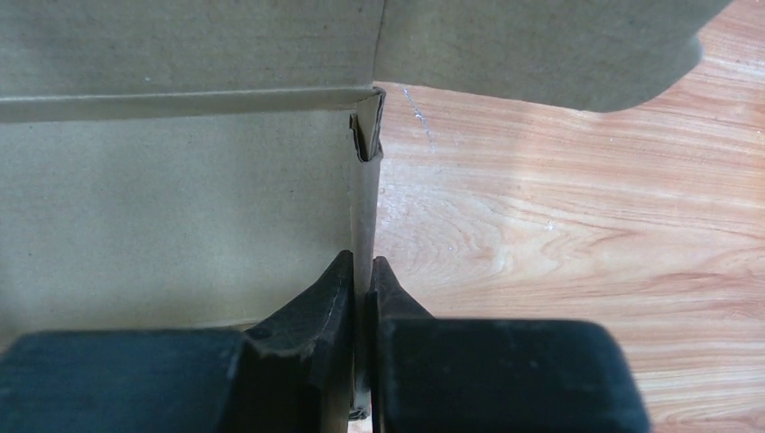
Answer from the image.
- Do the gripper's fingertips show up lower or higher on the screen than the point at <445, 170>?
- The gripper's fingertips are lower in the photo.
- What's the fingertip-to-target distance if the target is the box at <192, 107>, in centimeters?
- About 8.4 centimeters from the box at <192, 107>.
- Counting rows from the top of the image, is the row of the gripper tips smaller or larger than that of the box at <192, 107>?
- The row number is larger for the gripper tips.
